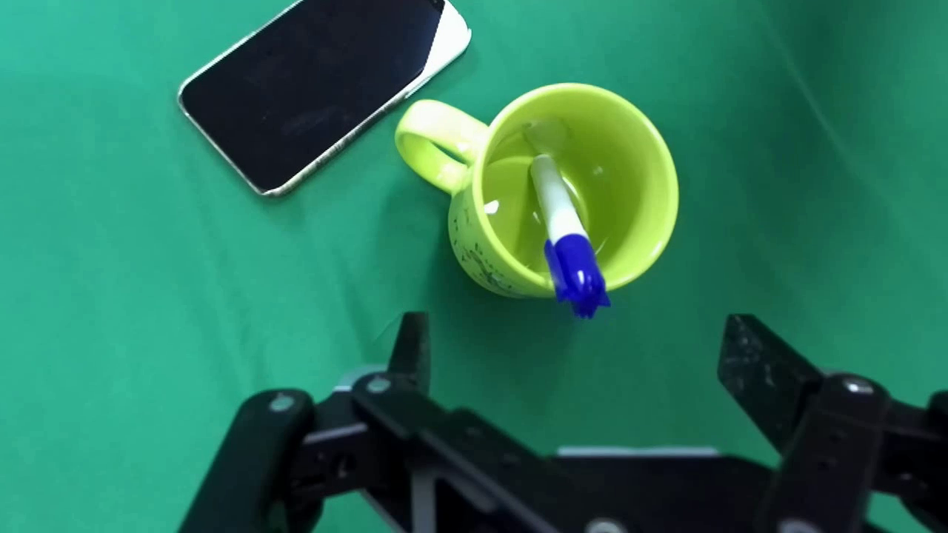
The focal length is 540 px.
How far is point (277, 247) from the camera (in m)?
0.283
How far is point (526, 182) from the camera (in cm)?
30.4
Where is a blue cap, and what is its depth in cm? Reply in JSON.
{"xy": [571, 256], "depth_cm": 20.3}
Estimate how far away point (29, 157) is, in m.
0.267
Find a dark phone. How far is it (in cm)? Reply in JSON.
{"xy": [291, 91], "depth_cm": 28.5}
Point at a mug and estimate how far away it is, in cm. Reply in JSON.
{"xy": [610, 154], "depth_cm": 25.4}
